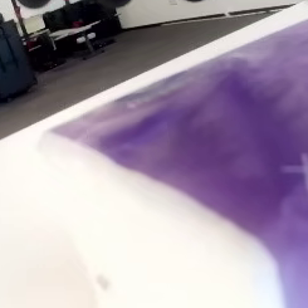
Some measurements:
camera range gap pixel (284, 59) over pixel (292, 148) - 5 centimetres
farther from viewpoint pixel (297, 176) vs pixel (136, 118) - pixel (136, 118)
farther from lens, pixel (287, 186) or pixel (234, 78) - pixel (234, 78)
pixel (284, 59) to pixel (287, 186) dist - 7 centimetres
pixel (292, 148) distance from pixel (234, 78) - 5 centimetres
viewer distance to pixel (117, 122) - 12 centimetres
